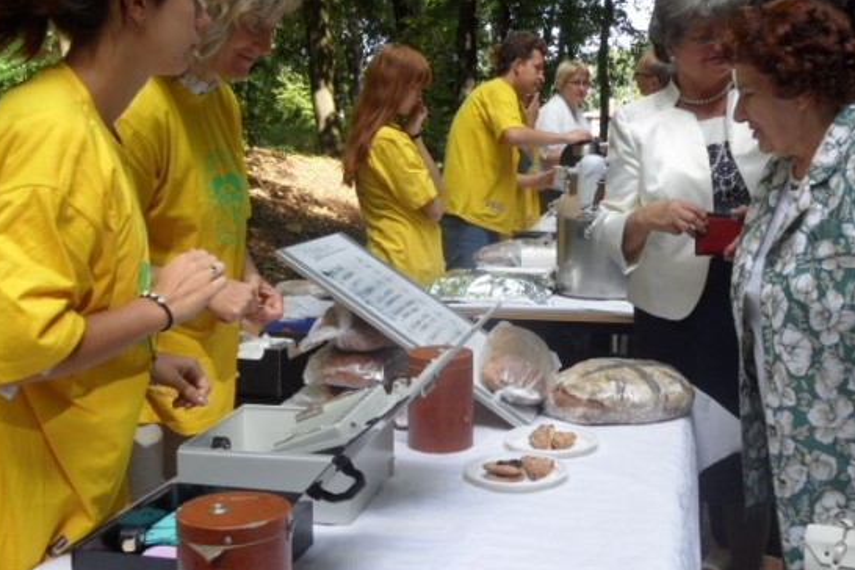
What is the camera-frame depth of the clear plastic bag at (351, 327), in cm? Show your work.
Edges: (302, 340), (393, 345)
Physical span across the line of sight ≈ 19.4 cm
Apparent span = √((393 − 302)² + (345 − 340)²) = 91 px
Focal length ≈ 990 px
Depth = focal length × physical span / apparent span = 990 × 19.4 / 91 = 211.1 cm
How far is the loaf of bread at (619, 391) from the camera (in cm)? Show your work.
Edges: (547, 391), (693, 391)
Physical span across the line of sight ≈ 30.6 cm
Apparent span = 693 − 547 = 146 px
Depth = focal length × physical span / apparent span = 990 × 30.6 / 146 = 207.5 cm
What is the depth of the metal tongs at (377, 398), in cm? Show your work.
Edges: (276, 445), (481, 330)
Physical span across the line of sight ≈ 34.2 cm
Apparent span = √((481 − 276)² + (445 − 330)²) = 235 px
Depth = focal length × physical span / apparent span = 990 × 34.2 / 235 = 144.1 cm
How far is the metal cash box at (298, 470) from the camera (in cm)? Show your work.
Edges: (181, 445), (389, 477)
Physical span across the line of sight ≈ 31.0 cm
Apparent span = √((389 − 181)² + (477 − 445)²) = 210 px
Depth = focal length × physical span / apparent span = 990 × 31.0 / 210 = 146.1 cm
